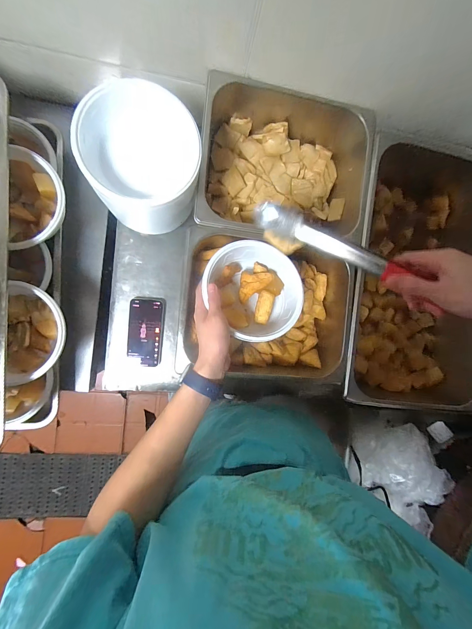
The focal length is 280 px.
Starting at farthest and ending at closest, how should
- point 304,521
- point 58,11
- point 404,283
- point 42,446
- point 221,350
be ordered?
point 42,446 > point 58,11 > point 221,350 > point 404,283 > point 304,521

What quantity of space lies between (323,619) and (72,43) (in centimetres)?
88.0

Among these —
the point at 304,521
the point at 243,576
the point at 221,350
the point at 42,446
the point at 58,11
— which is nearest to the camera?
the point at 243,576

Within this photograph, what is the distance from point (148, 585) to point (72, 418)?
137.5 centimetres

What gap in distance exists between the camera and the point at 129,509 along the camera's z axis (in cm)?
33.5

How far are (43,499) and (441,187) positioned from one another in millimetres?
2030

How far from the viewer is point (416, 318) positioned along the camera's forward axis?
0.691 meters

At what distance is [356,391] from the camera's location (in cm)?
54.4

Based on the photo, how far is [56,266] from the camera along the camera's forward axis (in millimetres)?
542

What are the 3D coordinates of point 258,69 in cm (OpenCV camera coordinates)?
(4.6, -49.1, 56.1)

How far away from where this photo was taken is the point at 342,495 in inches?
11.88

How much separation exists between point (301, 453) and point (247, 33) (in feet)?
2.540

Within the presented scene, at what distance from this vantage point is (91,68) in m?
0.573

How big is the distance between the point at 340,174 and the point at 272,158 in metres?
0.153

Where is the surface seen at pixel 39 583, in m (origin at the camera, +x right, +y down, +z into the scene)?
(-0.190, 0.260, 0.271)

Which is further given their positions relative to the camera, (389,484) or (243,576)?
(389,484)

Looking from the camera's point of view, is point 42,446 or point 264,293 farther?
point 42,446

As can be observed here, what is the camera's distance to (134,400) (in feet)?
4.616

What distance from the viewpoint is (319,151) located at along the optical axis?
0.631 metres

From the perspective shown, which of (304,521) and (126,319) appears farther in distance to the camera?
(126,319)

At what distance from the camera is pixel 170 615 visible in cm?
19.9

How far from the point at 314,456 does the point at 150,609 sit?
27.2 cm

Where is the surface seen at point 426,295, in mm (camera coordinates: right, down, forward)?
(222, -23, 327)
